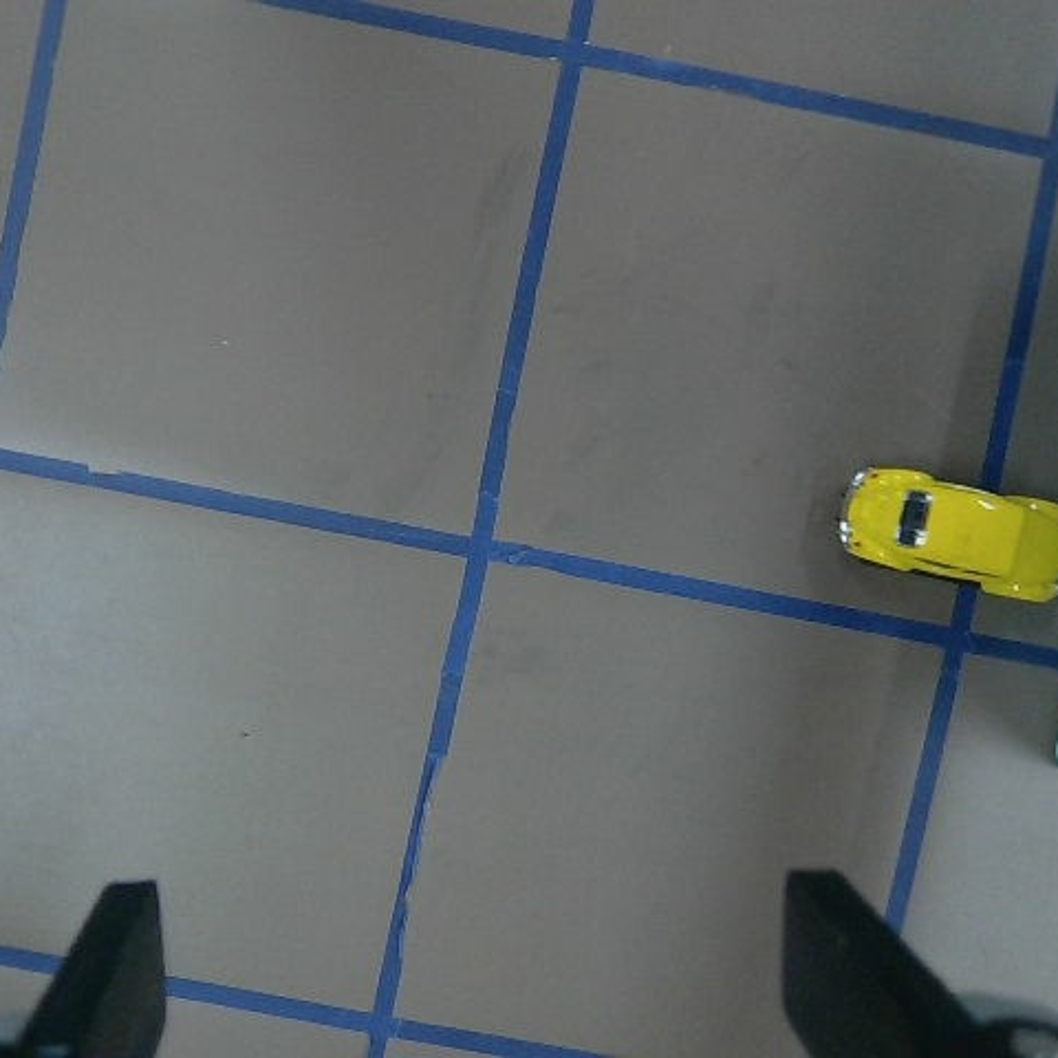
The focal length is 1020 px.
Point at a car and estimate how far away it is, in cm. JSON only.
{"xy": [907, 519], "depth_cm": 46.9}
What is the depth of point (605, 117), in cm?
48.4
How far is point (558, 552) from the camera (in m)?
0.49
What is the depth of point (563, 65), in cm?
48.3
